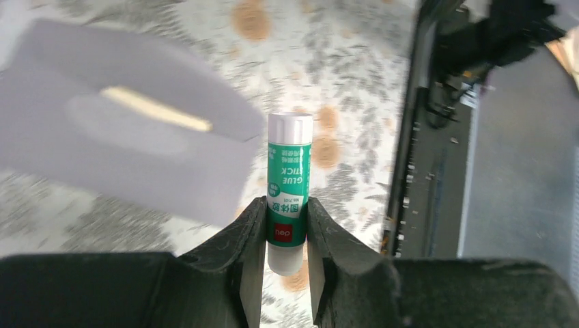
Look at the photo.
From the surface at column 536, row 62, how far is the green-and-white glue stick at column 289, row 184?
Roughly 69.6 cm
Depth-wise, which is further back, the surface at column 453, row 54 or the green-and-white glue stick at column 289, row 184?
The surface at column 453, row 54
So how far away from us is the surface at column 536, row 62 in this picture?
Roughly 57.5 cm
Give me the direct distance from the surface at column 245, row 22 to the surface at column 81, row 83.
Roughly 17.6 cm
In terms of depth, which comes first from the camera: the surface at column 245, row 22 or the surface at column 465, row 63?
The surface at column 245, row 22
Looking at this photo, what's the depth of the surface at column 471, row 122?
Roughly 47.9 cm
